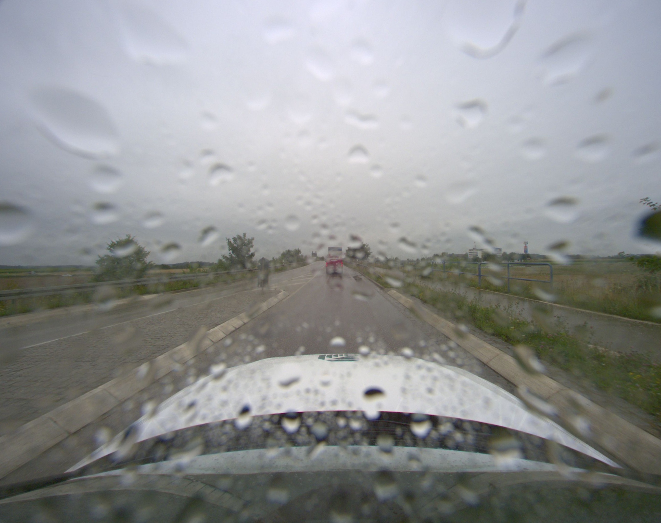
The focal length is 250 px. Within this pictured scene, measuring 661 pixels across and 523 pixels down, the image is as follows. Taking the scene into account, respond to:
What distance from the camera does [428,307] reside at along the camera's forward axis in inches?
279

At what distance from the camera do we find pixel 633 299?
6.02m

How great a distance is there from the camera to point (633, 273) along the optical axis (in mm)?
7524

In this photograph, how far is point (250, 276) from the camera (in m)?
23.1

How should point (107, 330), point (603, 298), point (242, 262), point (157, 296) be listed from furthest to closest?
point (242, 262)
point (157, 296)
point (603, 298)
point (107, 330)

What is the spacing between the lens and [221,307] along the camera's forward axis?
7573 mm

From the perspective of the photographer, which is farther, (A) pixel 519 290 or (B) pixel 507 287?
(B) pixel 507 287

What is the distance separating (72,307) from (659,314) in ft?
55.1

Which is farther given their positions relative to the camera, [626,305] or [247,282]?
[247,282]

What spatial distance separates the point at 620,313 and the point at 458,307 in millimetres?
3538

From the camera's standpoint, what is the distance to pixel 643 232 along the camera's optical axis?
6995 mm

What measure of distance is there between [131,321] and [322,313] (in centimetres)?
475

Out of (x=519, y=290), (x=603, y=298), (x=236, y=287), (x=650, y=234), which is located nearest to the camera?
(x=603, y=298)

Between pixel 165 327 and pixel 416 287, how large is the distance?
30.9 ft

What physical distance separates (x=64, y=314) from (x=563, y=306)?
51.1 feet

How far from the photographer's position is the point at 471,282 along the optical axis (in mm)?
12726

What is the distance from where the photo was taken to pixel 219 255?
2978 centimetres

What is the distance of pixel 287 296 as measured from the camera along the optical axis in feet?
36.2

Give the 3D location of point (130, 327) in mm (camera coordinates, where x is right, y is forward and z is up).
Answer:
(-4466, 5412, -1447)

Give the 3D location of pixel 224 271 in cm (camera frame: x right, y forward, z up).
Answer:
(-870, 1944, -92)

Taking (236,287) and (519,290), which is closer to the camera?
(519,290)

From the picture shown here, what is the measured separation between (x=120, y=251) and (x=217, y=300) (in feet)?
44.7

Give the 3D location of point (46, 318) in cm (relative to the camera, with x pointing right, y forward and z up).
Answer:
(-889, 762, -179)
